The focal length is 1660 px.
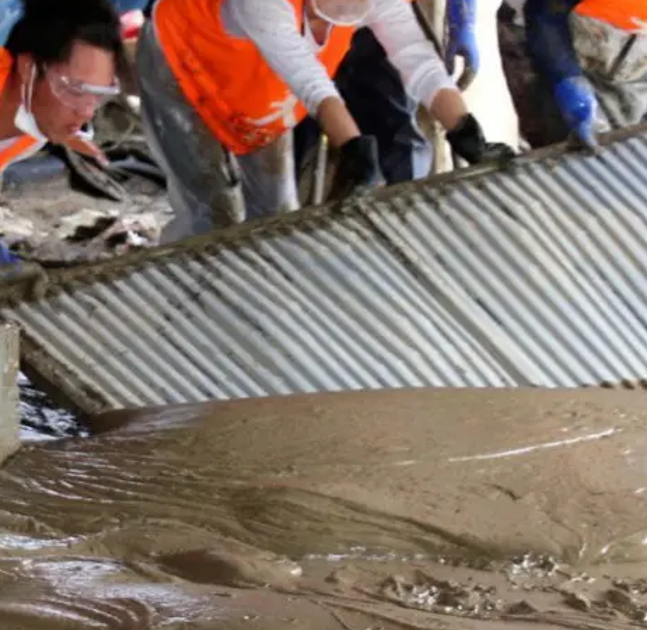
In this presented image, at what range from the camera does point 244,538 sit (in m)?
3.34

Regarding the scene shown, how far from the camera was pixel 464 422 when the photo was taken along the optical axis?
3890 mm

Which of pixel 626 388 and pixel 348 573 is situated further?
pixel 626 388

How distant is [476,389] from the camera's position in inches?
165

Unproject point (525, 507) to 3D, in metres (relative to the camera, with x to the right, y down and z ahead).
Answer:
(0.42, 0.39, 3.42)

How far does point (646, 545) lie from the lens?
3.24 metres

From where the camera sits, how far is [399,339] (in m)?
4.43

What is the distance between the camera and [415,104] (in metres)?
5.95

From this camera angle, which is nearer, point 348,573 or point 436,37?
point 348,573

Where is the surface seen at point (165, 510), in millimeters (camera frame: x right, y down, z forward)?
(-325, 403, 3492)

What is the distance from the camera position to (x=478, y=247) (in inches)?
182

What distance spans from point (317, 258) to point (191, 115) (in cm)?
110

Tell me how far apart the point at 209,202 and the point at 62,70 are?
3.95 ft

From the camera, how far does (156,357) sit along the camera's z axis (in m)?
4.31

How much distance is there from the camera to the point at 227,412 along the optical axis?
13.2ft

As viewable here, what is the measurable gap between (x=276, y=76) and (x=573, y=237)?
1107 millimetres

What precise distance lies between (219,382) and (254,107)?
1.32 m

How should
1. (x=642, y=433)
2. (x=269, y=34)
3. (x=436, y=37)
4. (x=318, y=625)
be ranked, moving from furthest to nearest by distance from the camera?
(x=436, y=37) → (x=269, y=34) → (x=642, y=433) → (x=318, y=625)

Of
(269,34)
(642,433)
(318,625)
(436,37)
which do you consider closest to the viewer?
(318,625)

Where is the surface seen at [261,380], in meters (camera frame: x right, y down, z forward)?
(-0.16, 0.17, 4.30)

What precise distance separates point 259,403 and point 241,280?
0.50 meters

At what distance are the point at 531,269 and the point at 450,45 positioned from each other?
1736 mm
